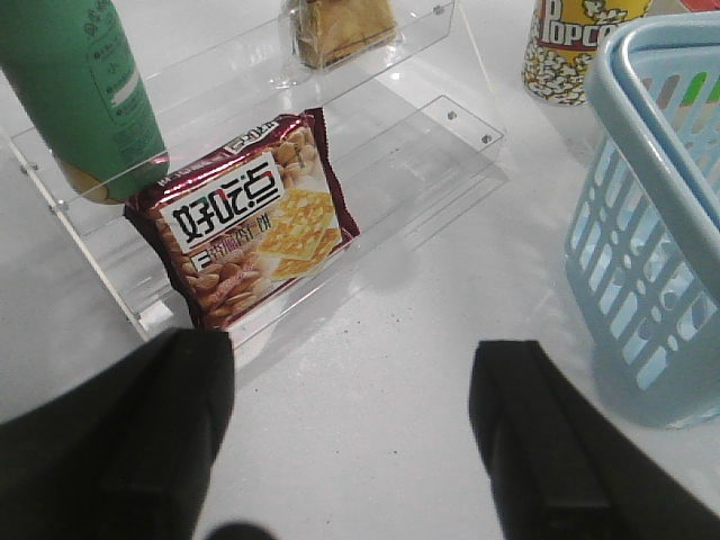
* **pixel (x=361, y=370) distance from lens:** 40.1cm.
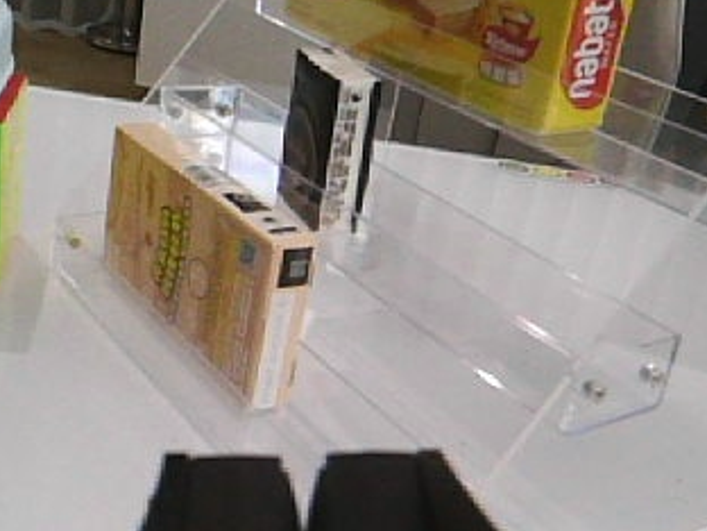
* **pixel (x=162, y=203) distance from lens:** 53.5cm.
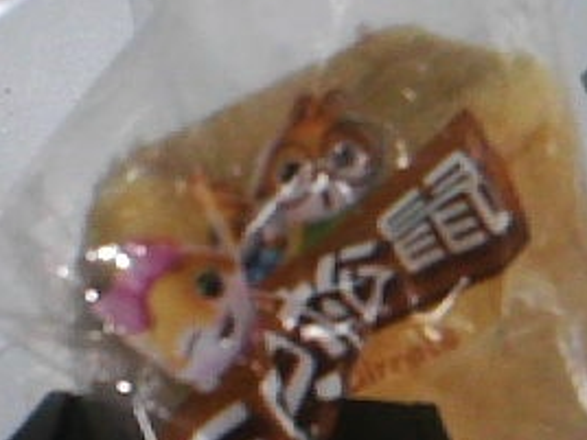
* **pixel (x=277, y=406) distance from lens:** 10.2cm.
